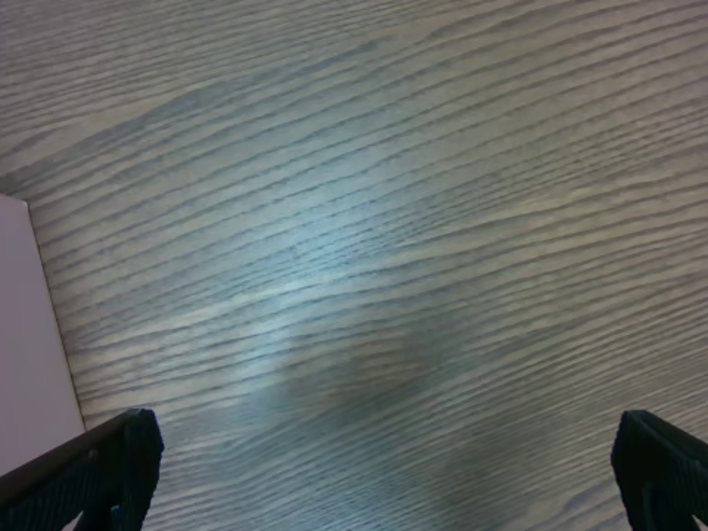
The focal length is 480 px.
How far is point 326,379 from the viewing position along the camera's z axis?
0.265 m

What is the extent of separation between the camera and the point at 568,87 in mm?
280

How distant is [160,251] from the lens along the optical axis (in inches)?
10.54

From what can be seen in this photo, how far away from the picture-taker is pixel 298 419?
26.3 cm

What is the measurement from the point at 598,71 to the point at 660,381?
0.619 feet

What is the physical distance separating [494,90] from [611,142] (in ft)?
0.253

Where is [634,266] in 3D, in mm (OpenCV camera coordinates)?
(167, 1, 274)

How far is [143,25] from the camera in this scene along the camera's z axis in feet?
0.907

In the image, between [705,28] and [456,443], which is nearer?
[456,443]

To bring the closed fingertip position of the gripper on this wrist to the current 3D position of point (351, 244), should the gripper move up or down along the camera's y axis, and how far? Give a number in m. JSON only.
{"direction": "up", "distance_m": 0.046}

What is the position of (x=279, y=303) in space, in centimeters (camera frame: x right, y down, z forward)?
(-4.1, 2.1, 26.7)

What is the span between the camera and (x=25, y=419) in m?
0.220

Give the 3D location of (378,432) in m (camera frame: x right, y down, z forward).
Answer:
(0.014, 0.092, 0.264)

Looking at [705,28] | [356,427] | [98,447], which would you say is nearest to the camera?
[98,447]

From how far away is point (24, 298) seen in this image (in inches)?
9.54

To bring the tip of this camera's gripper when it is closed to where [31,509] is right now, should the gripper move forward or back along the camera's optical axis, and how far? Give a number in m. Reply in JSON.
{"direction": "back", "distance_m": 0.028}

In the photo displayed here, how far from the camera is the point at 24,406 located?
0.221 metres

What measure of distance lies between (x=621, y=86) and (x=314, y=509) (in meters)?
0.305

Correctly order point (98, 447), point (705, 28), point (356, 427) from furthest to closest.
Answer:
point (705, 28) > point (356, 427) > point (98, 447)

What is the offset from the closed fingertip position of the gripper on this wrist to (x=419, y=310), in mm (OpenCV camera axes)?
(32, -9, 174)

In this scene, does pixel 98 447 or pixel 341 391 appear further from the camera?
pixel 341 391

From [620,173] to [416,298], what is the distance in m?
0.145

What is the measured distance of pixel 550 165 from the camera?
0.907ft

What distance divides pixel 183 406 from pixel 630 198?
282 mm

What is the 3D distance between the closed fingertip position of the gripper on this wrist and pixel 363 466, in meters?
0.184

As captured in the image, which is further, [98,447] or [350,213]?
[350,213]

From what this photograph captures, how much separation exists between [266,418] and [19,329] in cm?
12.6
